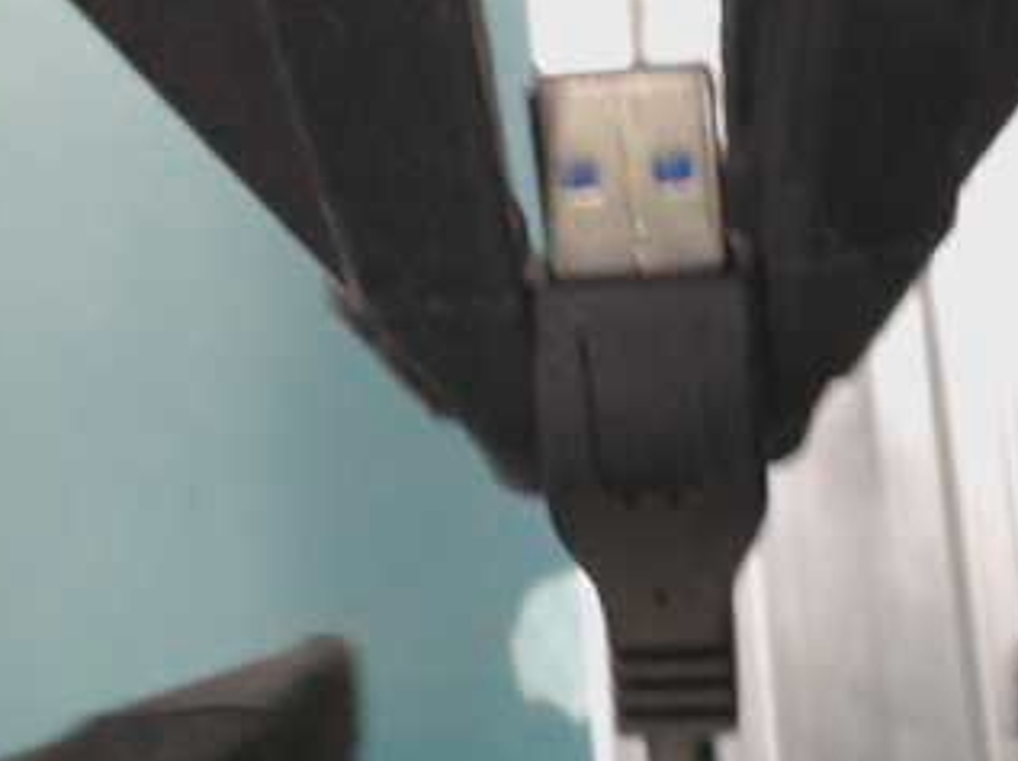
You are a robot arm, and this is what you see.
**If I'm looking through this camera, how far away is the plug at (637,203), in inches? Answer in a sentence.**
From the lens, the plug at (637,203) is about 5.8 inches away.

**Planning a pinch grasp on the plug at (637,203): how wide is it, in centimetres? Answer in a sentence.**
From the image, the width of the plug at (637,203) is estimated at 1.3 centimetres.

